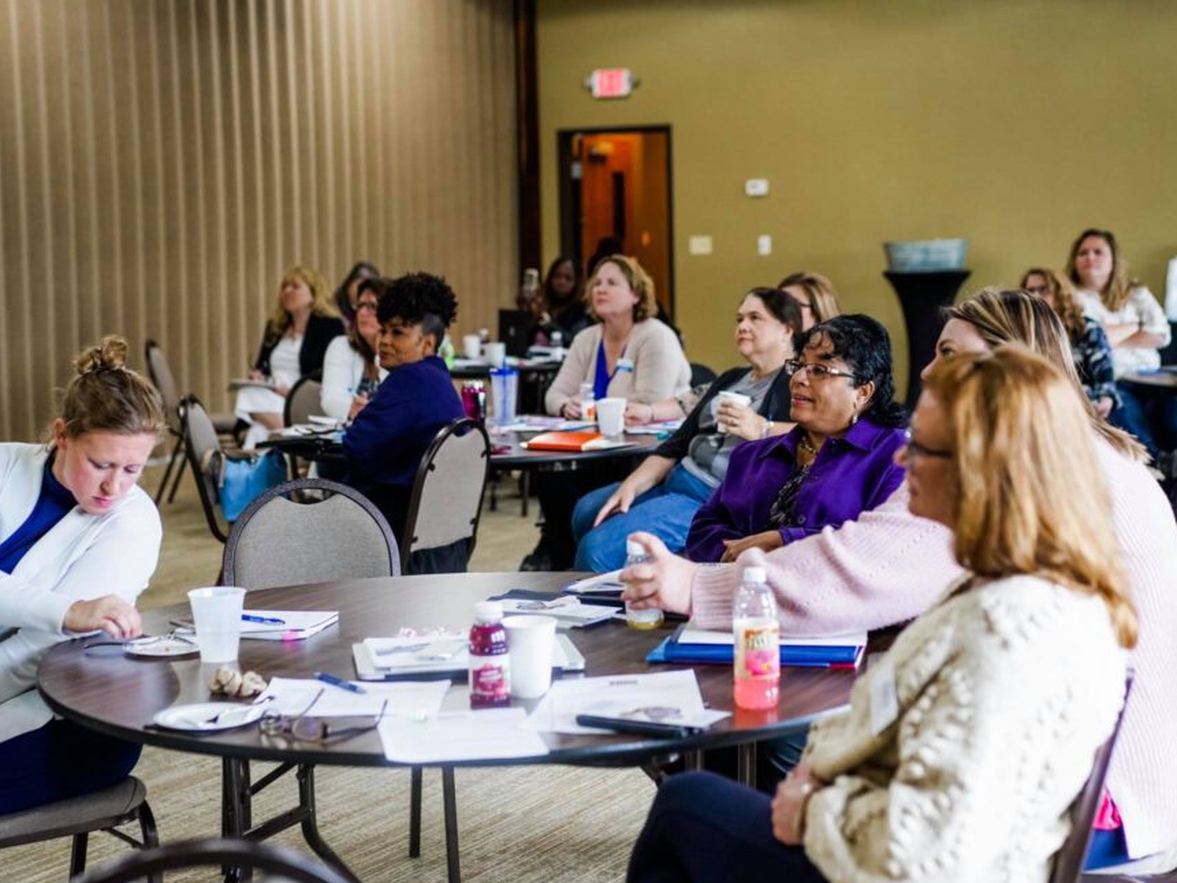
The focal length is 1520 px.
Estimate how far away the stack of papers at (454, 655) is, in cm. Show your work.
Endpoints: (353, 657), (578, 650)
True size: about 32.9 cm
Apparent size = sqrt((578 - 353)^2 + (657 - 650)^2) = 225 px
Distance = focal length * true size / apparent size = 1520 * 32.9 / 225 = 222.3 cm
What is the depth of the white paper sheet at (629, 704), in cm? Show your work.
Endpoints: (533, 722), (729, 712)
True size: about 26.2 cm
Apparent size = sqrt((729 - 533)^2 + (722 - 712)^2) = 196 px
Distance = focal length * true size / apparent size = 1520 * 26.2 / 196 = 203.2 cm
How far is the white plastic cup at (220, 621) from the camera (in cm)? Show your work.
Endpoints: (217, 586), (217, 666)
True size: about 11.9 cm
Apparent size = 666 - 586 = 80 px
Distance = focal length * true size / apparent size = 1520 * 11.9 / 80 = 226.1 cm
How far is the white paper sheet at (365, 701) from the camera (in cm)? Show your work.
Endpoints: (259, 697), (443, 701)
True size: about 25.0 cm
Apparent size = sqrt((443 - 259)^2 + (701 - 697)^2) = 184 px
Distance = focal length * true size / apparent size = 1520 * 25.0 / 184 = 206.5 cm
